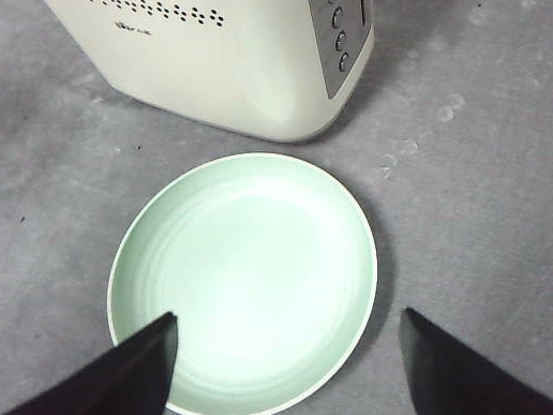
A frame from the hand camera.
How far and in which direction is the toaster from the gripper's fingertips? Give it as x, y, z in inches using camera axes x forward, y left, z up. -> (7.1, 0.9, 5.3)
